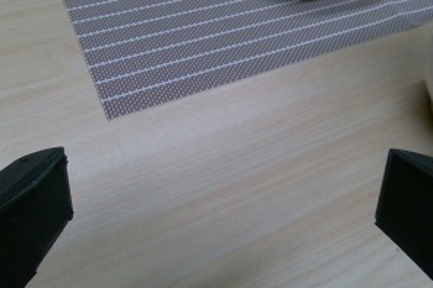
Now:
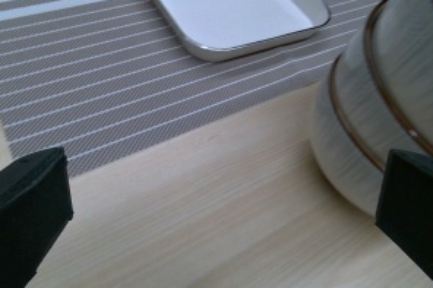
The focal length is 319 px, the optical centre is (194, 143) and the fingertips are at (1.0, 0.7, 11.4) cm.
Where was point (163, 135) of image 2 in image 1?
[249, 70]
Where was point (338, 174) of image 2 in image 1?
out of view
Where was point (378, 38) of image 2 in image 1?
out of view
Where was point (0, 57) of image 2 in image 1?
out of view
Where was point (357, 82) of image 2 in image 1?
out of view
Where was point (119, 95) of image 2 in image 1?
[199, 28]
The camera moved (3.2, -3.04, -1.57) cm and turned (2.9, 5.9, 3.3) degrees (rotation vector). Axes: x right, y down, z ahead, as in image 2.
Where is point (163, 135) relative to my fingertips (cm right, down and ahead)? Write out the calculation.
Match in image 1: (249, 70)
Lens distortion: small
With the camera's turn undone = (249, 70) rotated by (-2.9, -5.9, -3.3) degrees = (212, 86)
Parallax in x = 212 - 163 = 49 px
Pixels from centre = 212 - 194 = 18 px
Depth = (focal length × move right - pixels from centre × move ahead) / parallax = (319 × 3.2 - 18 × (-1.57)) / 49 = (1020.8 - (-28.26)) / 49 = 1049.06 / 49 = 21.4 cm
Right of the camera = (x - centre x) × depth / focal length = (163 - 194) × 21.4 / 319 = -2.1 cm
Down from the camera = (y - centre y) × depth / focal length = (135 - 143) × 21.4 / 319 = -0.5 cm
From the fingertips = (right, down, depth) - fingertips = (-2.1, -0.5, 21.4) - (1.0, 0.7, 11.4) = (-3.1, -1.2, 10.0) cm
Would the fingertips close on that exact spot? no
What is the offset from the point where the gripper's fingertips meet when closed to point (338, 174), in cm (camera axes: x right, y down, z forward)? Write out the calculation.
Match in image 1: out of view, so can't triangulate
Depth by eye ≈ 17.4 cm
Right of the camera = (x - centre x) × depth / focal length = (338 - 194) × 17.4 / 319 = 7.9 cm
Down from the camera = (y - centre y) × depth / focal length = (174 - 143) × 17.4 / 319 = 1.7 cm
From the fingertips = (right, down, depth) - fingertips = (7.9, 1.7, 17.4) - (1.0, 0.7, 11.4) = (6.9, 1.0, 6.0) cm
Would the fingertips close on that exact spot? no
